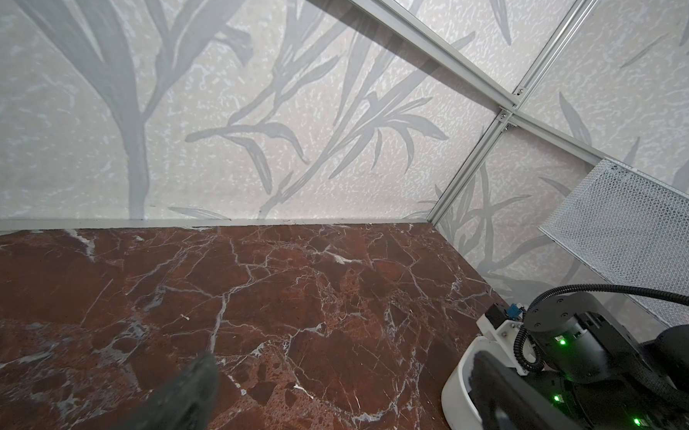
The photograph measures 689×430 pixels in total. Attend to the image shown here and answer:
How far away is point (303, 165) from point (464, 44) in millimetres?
407

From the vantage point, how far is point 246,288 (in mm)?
387

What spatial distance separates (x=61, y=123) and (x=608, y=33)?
3.344 feet

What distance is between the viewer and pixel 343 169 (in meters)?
0.59

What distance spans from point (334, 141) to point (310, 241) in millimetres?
197

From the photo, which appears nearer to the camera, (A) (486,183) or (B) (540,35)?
(B) (540,35)

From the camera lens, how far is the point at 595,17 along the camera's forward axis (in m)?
0.61

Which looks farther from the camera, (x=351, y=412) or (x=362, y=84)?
(x=362, y=84)

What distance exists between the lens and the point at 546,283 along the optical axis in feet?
2.22

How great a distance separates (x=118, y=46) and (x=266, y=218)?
32.9 centimetres

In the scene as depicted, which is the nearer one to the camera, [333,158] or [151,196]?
[151,196]

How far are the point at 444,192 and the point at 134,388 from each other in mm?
849

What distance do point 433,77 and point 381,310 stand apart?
0.46 meters

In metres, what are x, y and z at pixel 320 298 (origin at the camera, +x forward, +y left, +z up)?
(0.430, 0.041, -0.130)

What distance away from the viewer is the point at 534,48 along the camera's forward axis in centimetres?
65.0

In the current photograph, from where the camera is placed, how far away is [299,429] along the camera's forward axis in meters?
0.28

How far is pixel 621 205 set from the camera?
22.04 inches

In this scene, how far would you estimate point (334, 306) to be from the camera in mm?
431

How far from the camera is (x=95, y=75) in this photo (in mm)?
303

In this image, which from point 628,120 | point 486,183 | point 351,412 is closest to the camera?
point 351,412

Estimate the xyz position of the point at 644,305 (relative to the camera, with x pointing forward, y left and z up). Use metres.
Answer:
(0.472, -0.548, -0.155)

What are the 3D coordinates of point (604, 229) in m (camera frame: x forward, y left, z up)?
(0.587, -0.590, -0.032)

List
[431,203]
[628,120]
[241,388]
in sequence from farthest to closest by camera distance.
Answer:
[431,203] > [628,120] > [241,388]
